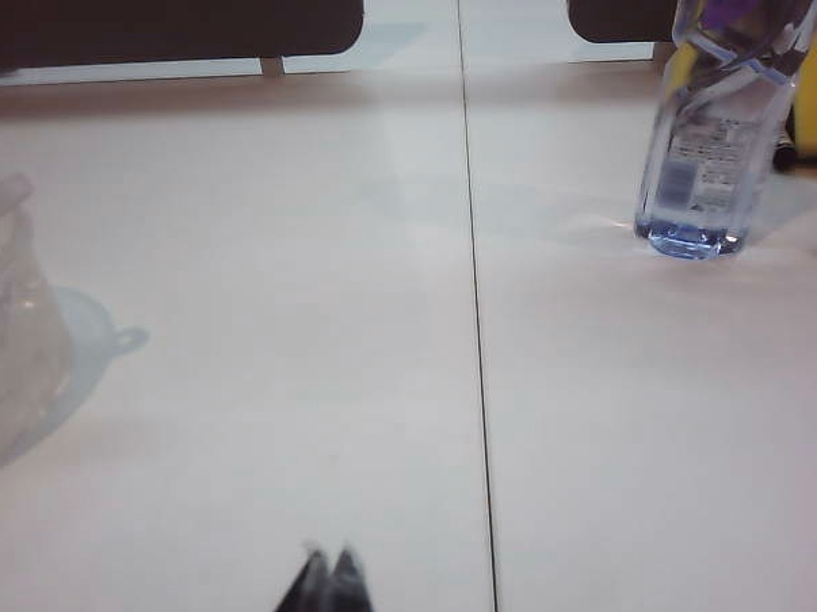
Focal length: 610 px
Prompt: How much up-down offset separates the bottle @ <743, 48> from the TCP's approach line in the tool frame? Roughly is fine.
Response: 4 cm up

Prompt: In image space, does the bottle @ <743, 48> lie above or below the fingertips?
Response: above

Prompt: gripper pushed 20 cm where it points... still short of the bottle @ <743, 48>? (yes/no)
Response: yes

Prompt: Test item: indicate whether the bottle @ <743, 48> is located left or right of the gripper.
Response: right

